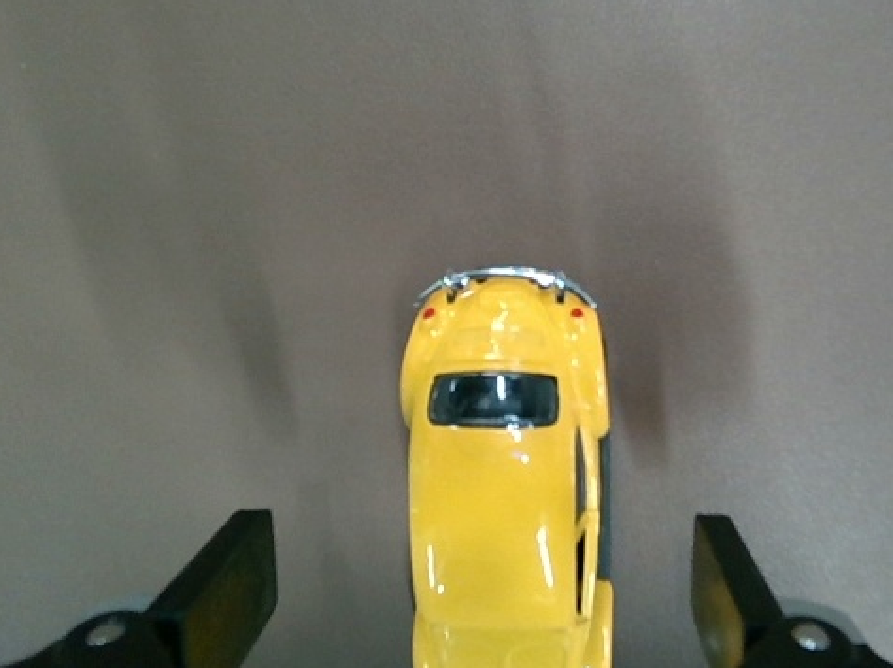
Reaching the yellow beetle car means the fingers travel 4 mm right, 40 mm up and 12 mm back.
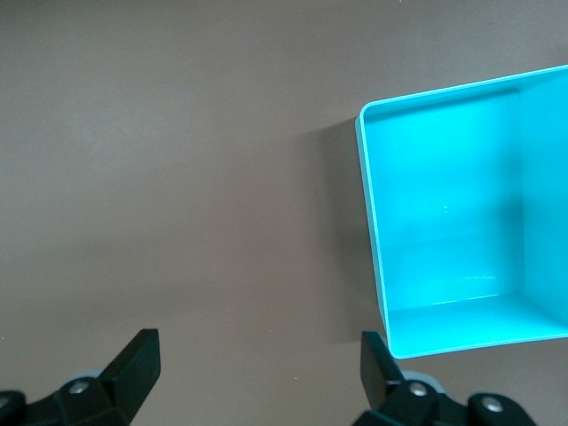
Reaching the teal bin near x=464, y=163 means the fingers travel 264 mm right, 94 mm up and 325 mm forward.
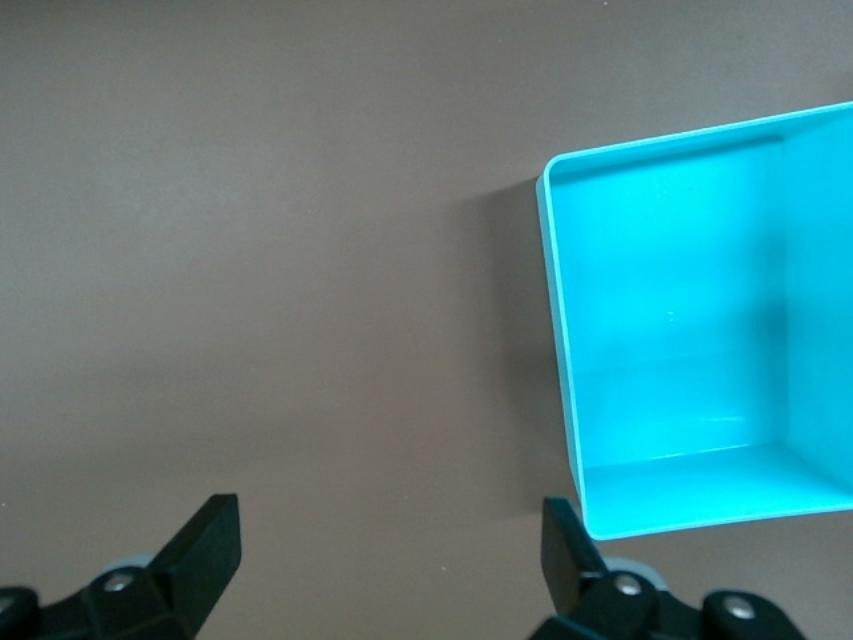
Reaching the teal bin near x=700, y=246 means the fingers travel 267 mm right, 94 mm up and 325 mm forward.
